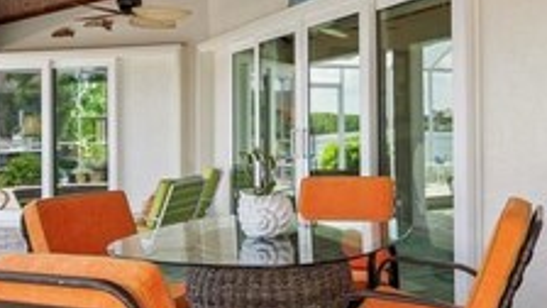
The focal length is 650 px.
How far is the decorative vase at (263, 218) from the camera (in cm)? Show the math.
Endpoints: (237, 216), (296, 216)
Actual size ≈ 27.5 cm
Size in the image = 296 - 237 = 59 px
Distance from the camera = focal length · actual size / size in the image = 650 · 27.5 / 59 = 303.0 cm
